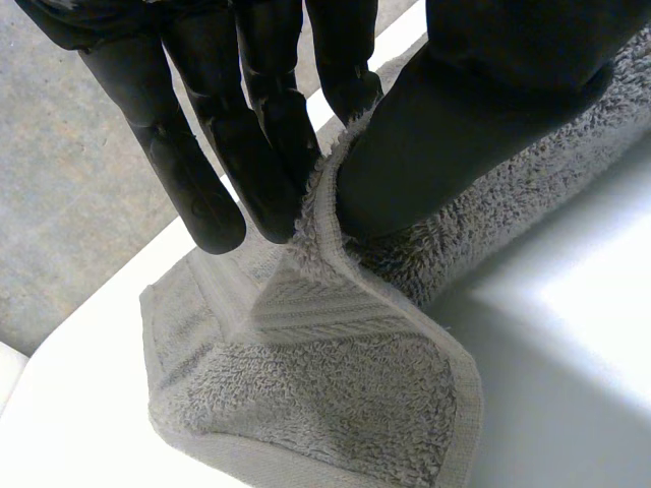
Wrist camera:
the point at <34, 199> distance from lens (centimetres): 56.7
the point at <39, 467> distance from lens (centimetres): 29.9
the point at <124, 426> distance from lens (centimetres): 26.0
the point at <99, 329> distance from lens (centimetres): 45.4
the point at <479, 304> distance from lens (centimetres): 15.6
